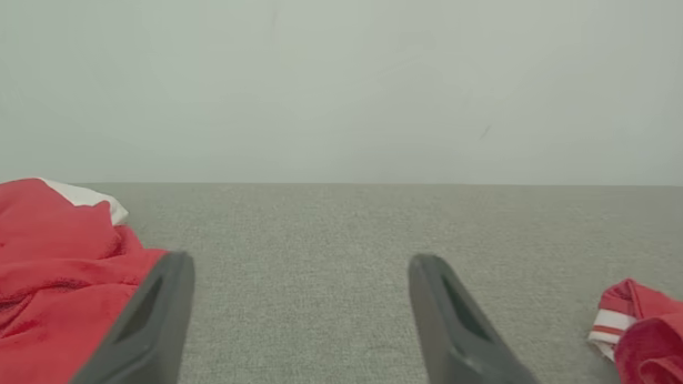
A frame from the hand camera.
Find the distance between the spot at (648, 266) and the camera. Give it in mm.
381 mm
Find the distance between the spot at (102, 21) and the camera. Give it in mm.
577 mm
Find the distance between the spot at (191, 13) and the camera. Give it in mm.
590 mm
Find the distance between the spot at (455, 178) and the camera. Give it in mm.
708 mm
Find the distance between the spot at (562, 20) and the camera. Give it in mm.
657 mm
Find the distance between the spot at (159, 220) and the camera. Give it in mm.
397 mm
